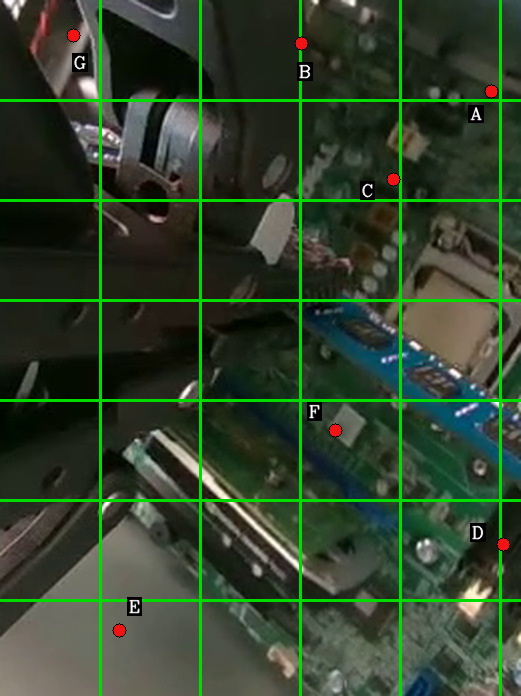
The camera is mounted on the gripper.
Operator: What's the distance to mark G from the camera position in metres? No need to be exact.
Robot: Close to 0.22 meters.
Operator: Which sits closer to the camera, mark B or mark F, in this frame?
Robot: Going with mark B.
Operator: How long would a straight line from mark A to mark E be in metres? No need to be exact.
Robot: Best guess: 0.26 meters.
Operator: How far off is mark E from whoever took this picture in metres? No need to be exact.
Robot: Around 0.32 meters.
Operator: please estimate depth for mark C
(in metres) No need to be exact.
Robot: 0.32 meters.
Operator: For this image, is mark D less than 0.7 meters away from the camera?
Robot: Yep.
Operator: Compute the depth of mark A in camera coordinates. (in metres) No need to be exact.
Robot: Looks like 0.30 meters.
